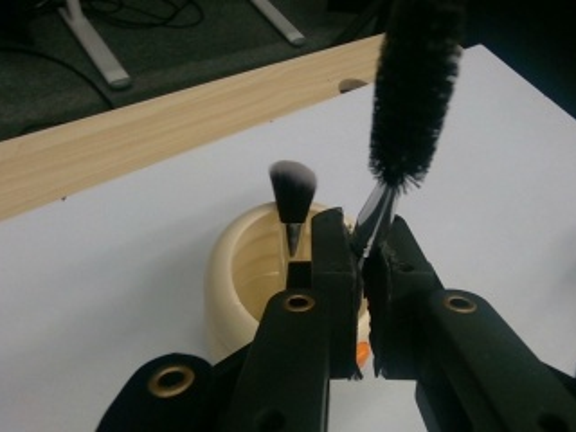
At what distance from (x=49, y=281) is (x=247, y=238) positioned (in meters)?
0.157

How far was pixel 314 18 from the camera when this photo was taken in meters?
1.664

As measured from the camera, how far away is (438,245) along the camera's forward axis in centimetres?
35.4

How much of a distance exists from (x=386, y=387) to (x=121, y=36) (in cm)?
150.9

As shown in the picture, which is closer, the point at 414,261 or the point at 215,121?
the point at 414,261

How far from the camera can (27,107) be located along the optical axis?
1.198 metres

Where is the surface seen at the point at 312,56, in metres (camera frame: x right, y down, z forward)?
(0.033, -0.209, 0.511)

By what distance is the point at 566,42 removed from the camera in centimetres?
58.9

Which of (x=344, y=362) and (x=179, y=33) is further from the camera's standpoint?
(x=179, y=33)

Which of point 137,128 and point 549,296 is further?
point 137,128

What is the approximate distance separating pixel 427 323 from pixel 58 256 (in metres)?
0.294

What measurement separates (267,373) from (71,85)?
4.736ft

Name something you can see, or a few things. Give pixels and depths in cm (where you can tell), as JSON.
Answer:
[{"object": "soft brush", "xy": [292, 193], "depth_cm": 20.9}, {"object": "cup", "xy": [245, 270]}]

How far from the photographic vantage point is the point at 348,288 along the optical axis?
0.083 meters

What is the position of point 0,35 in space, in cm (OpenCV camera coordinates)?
(-91.6, -58.1, 132.9)

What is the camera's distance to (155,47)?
1408 millimetres

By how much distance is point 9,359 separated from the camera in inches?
10.02

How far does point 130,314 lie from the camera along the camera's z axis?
27.9 cm
